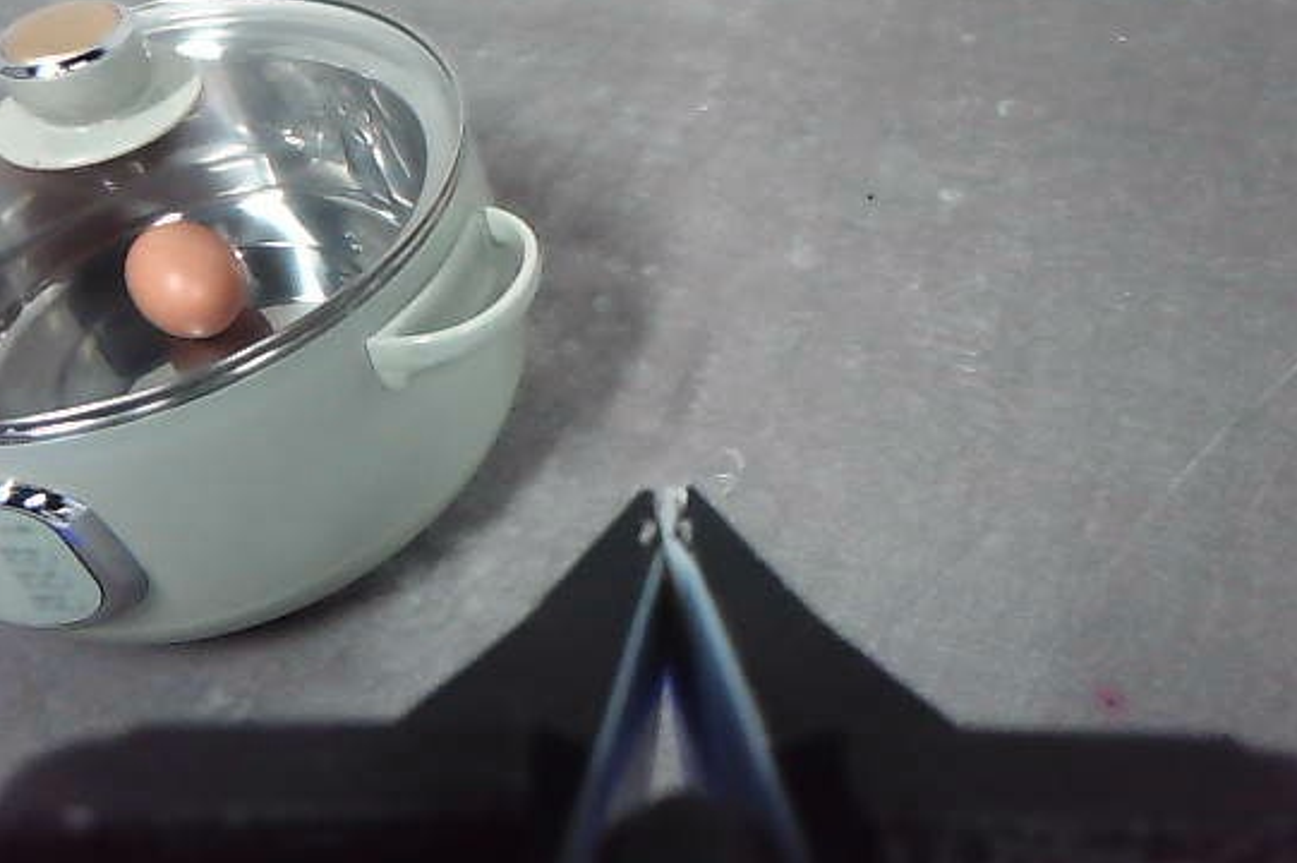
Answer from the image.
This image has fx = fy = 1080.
<question>The brown-orange egg seen at [185, 279] width (inches)? Leave out the unit.</question>
<answer>1.9</answer>
<question>So how far away from us is the pot seen at [245, 432] in this picture (inches)? Leave out the unit.</question>
<answer>12.8</answer>
